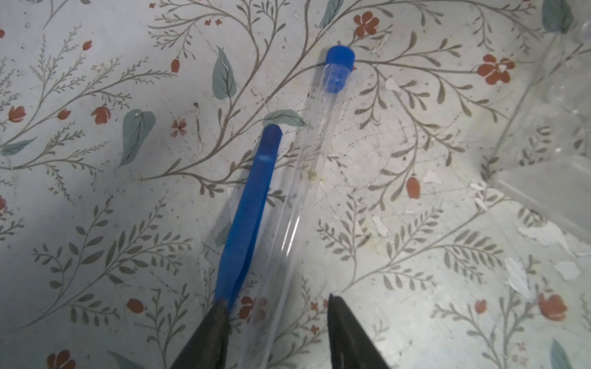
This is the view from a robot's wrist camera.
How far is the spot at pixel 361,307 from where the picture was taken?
About 12.8 cm
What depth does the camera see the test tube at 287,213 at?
About 13.3 cm
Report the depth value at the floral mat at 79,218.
About 13.1 cm
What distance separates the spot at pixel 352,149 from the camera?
About 13.7 cm
